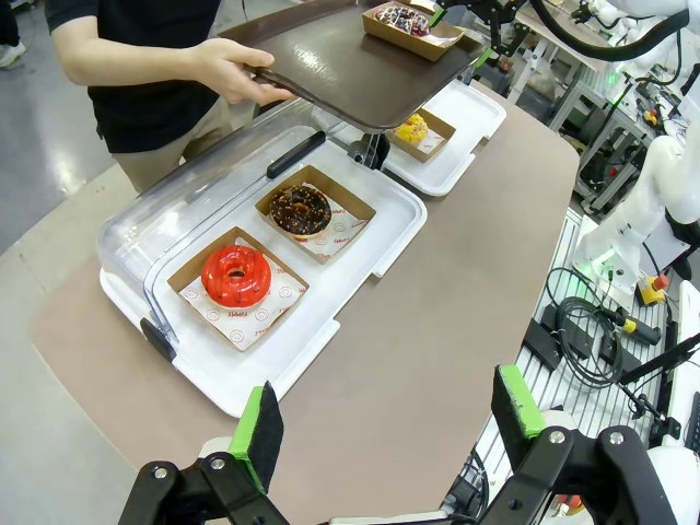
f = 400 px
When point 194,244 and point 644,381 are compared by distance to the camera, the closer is point 194,244.
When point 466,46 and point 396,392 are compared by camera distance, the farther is point 466,46.
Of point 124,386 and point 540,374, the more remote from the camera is point 540,374.
